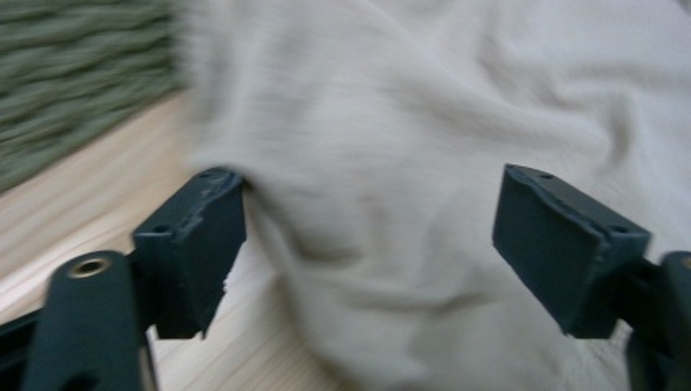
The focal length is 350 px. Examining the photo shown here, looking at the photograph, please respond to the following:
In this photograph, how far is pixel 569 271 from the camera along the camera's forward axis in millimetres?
74

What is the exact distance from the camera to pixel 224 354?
0.107m

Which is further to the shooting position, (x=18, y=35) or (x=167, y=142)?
(x=167, y=142)

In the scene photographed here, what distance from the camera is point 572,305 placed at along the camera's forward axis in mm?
74

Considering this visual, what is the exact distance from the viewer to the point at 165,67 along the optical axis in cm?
13.9

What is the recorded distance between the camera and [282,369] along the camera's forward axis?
0.350 feet

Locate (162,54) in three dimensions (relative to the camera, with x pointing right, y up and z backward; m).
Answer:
(-0.070, 0.054, -0.136)

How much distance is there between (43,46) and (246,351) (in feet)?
0.373

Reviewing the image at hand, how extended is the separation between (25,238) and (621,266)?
0.174 meters

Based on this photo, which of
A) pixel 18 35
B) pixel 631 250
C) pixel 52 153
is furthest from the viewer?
pixel 52 153

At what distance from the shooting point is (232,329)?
110 millimetres

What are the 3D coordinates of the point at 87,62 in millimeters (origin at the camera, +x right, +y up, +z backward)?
(-88, 45, -120)

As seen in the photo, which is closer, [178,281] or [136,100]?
[178,281]

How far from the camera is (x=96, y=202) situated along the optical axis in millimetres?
128

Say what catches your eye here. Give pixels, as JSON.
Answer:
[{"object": "cloth", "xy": [391, 163]}]

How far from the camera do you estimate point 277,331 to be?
4.09 inches
